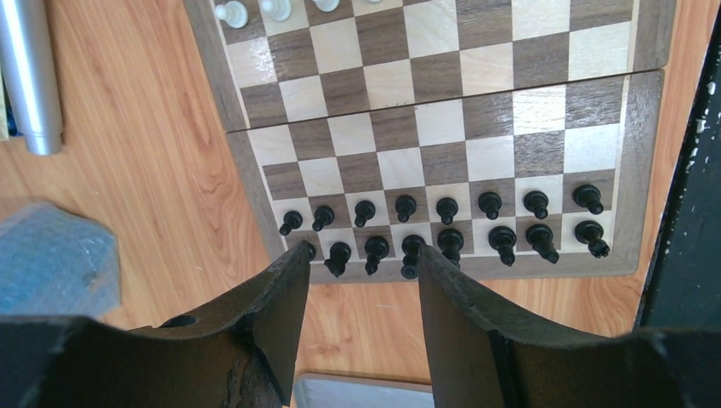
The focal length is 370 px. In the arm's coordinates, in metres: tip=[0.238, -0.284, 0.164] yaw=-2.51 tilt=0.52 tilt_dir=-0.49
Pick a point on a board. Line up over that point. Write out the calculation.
Board: at (554, 138)
Spot straight below the gripper: (407, 161)
Offset right in the image ≈ 0.093 m
Offset up in the image ≈ 0.024 m
Image right, in the arm's axes = (cos(yaw), sin(yaw)) = (cos(-2.51), sin(-2.51)) = (-0.807, -0.590)
Image up, in the arm's axes = (-sin(yaw), cos(yaw)) = (0.590, -0.807)
Move = offset right × image right + offset up × image up = 0.093 × (-0.807, -0.590) + 0.024 × (0.590, -0.807) = (-0.061, -0.074) m
New position = tip + move = (0.238, -0.284) + (-0.061, -0.074) = (0.177, -0.358) m
Length of the move = √((-0.061)² + (-0.074)²) = 0.096 m
Lined up already (within 0.02 m)? 0.096 ≥ 0.02, so no
